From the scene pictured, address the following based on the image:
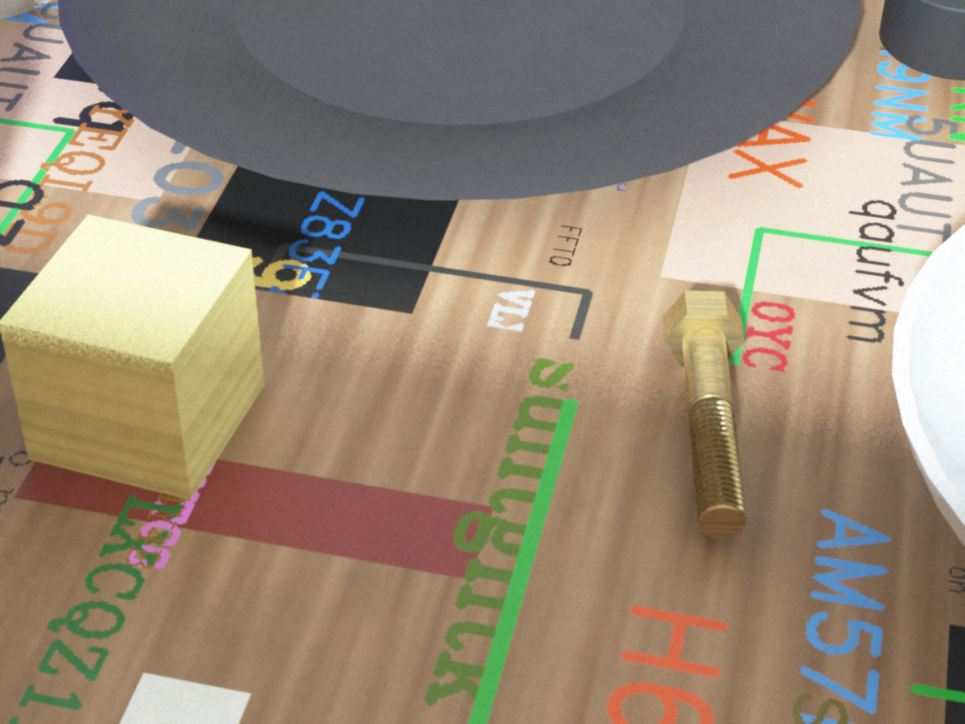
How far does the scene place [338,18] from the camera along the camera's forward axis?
1.718 ft

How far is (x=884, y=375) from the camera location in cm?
41.4

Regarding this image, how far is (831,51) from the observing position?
1.614 ft

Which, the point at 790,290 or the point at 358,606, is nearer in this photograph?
the point at 358,606

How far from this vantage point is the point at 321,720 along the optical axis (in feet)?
1.114

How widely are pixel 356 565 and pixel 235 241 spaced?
4.48 inches

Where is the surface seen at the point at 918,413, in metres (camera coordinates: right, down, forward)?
(0.085, 0.010, 0.351)

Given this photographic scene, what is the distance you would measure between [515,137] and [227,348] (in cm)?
11.9

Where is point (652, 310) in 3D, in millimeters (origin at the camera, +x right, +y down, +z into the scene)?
(40, -12, 431)

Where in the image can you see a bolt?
(711,411)

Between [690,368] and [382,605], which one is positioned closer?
[382,605]

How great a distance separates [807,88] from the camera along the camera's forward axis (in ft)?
1.566

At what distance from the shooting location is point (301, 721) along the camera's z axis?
1.113ft

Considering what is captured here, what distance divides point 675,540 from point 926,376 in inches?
2.41

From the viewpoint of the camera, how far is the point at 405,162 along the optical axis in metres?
0.455

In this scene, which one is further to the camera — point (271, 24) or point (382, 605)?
point (271, 24)

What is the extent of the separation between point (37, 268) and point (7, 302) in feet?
0.046

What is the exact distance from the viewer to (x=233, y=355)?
38.8cm
